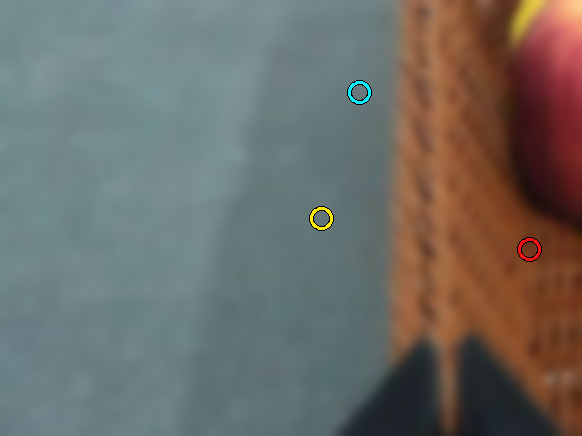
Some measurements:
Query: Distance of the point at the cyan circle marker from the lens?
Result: 0.407 metres.
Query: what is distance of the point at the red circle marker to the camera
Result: 0.301 metres.
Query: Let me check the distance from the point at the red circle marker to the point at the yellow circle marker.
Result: 0.076 metres.
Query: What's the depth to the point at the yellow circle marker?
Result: 0.345 metres.
